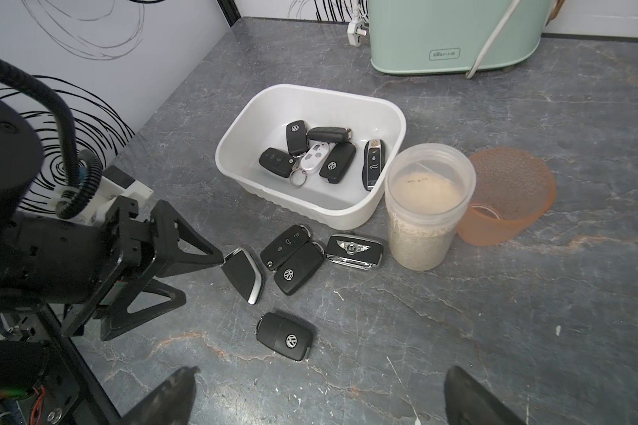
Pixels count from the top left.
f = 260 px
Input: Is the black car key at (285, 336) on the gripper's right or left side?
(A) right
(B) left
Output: (B) left
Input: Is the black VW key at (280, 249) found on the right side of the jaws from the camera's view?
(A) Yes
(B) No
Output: (B) No
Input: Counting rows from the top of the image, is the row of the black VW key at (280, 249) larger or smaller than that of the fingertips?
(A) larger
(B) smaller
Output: (B) smaller
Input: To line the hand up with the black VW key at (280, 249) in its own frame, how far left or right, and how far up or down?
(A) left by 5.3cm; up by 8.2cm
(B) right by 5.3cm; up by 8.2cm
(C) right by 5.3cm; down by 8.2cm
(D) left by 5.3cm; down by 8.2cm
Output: (D) left by 5.3cm; down by 8.2cm
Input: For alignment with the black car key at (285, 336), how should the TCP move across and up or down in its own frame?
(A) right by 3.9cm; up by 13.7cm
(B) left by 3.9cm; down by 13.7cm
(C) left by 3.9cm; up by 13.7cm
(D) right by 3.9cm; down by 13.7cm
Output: (B) left by 3.9cm; down by 13.7cm
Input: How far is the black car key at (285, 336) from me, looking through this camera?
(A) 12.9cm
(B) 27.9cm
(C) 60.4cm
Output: (B) 27.9cm
